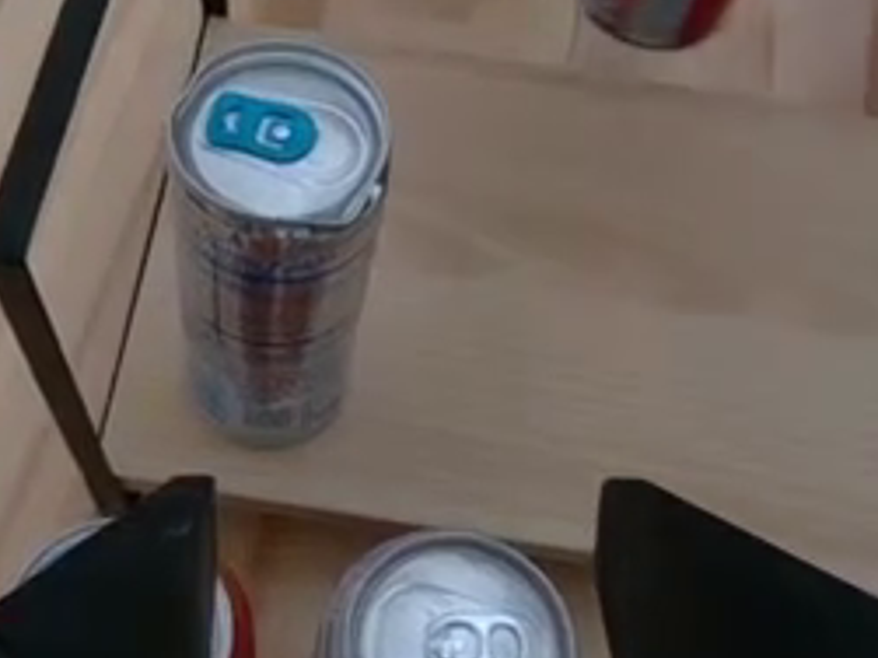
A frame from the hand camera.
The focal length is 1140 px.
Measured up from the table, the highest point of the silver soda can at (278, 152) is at 18 cm.
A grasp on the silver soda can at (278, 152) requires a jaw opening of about 5 cm.
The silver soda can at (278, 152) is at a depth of 26 cm.
